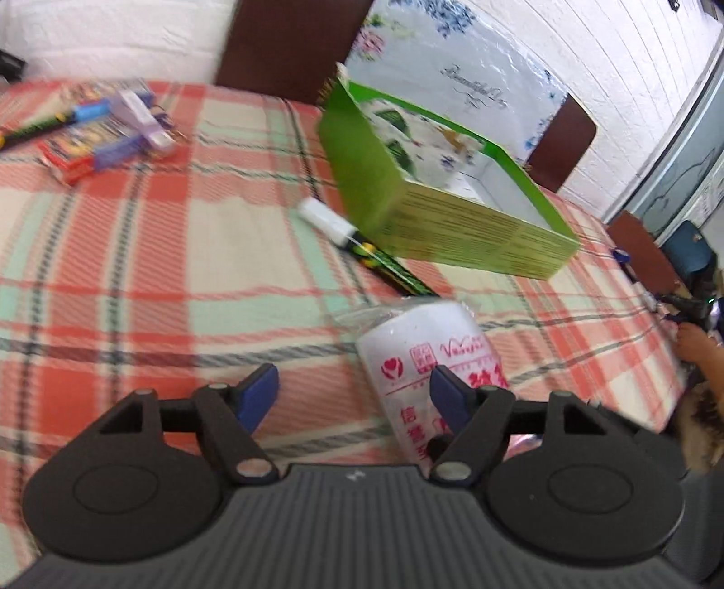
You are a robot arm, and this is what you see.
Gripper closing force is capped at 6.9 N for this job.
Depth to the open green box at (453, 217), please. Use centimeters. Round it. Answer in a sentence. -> The camera is 24 centimetres from the open green box at (453, 217).
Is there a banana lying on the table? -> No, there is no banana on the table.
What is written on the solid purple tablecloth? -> The tablecloth isn't purple; it's a red, white and green check.
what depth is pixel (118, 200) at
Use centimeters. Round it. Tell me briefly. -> Depth: 18 centimetres.
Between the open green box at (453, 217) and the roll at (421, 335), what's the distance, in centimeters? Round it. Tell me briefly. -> Close to 12 centimetres.
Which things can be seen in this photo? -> Open box, markers, printed white and pink package, checked tablecloth, black gripper
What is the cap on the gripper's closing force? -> 6.9 N
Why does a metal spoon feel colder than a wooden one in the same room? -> Metal conducts heat away from your hand faster than wood does.
